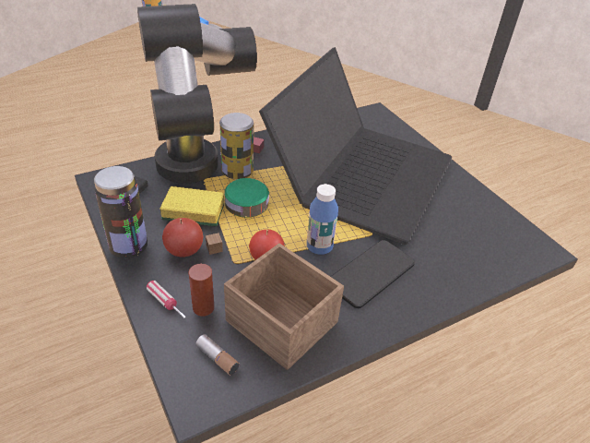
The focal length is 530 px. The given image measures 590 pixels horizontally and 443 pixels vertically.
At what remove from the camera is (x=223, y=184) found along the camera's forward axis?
3.518ft

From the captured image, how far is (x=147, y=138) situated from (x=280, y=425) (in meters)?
1.657

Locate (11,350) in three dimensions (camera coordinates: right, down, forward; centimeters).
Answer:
(-92.0, 41.7, 172.1)

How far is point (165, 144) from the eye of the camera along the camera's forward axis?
1.105 metres

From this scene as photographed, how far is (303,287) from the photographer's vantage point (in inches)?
32.99

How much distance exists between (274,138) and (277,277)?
25.7 centimetres

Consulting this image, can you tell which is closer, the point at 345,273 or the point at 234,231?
the point at 345,273

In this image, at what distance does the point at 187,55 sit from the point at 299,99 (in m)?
0.224

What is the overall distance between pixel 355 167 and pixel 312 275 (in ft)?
1.257

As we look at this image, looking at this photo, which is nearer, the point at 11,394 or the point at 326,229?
the point at 326,229

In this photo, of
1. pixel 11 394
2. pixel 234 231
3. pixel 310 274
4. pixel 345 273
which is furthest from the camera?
pixel 11 394

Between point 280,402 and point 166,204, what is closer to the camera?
point 280,402

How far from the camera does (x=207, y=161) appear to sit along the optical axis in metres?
1.069

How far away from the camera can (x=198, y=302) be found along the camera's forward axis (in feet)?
2.635

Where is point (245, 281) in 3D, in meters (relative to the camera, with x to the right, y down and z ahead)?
(-0.074, 0.091, 0.800)

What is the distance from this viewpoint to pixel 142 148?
102.84 inches

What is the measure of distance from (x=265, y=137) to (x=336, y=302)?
21.64 inches

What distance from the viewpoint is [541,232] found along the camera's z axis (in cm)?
102.0

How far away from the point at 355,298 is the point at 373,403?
0.918 m

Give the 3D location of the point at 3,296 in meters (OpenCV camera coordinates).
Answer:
(-1.036, 0.267, 1.881)

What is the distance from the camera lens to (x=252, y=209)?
98.3 cm

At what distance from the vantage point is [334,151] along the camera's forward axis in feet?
3.694

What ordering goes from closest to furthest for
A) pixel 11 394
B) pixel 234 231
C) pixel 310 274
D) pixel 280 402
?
pixel 280 402
pixel 310 274
pixel 234 231
pixel 11 394
